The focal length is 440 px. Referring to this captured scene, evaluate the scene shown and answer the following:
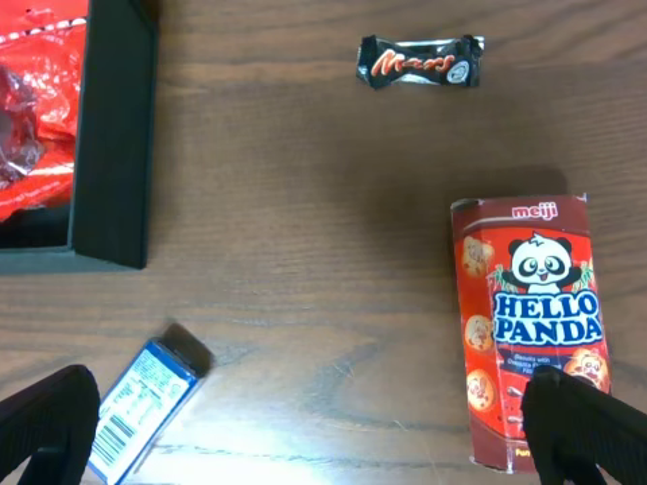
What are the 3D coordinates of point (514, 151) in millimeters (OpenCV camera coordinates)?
(126, -60, 293)

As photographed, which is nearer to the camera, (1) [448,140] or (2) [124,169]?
(2) [124,169]

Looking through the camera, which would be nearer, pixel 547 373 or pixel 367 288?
pixel 547 373

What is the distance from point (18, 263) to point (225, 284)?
119 millimetres

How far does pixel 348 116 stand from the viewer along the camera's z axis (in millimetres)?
302

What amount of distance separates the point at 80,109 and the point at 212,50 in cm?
13.0

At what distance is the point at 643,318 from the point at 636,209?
6.9 cm

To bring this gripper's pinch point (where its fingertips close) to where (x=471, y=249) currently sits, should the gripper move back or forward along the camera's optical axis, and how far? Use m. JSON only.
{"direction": "forward", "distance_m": 0.153}

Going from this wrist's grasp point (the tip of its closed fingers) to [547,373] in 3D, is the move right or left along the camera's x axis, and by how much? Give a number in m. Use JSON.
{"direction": "right", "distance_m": 0.047}

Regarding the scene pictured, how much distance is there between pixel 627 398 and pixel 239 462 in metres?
0.23

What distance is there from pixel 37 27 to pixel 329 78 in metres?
0.20

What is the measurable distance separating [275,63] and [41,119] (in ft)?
0.52

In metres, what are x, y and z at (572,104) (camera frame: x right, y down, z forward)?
(0.168, -0.093, 0.298)

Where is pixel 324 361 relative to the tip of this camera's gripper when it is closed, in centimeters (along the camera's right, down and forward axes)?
(0.4, 4.0, 17.7)

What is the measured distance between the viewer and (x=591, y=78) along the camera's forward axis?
0.988ft

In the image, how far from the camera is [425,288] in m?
0.28

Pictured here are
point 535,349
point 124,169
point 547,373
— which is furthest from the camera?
point 124,169

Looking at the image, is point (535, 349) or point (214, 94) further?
point (214, 94)

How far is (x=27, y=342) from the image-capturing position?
28.0cm

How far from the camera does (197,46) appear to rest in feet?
1.04

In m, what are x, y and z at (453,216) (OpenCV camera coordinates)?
(0.078, -0.016, 0.265)

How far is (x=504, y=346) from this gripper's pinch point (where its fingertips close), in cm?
16.8

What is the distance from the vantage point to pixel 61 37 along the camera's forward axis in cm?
25.3

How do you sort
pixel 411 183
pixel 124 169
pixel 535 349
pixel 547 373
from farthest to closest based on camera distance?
pixel 411 183, pixel 124 169, pixel 535 349, pixel 547 373

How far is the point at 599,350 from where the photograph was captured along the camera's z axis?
0.733 ft

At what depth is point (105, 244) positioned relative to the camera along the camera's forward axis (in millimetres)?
235

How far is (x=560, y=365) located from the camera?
22.4 centimetres
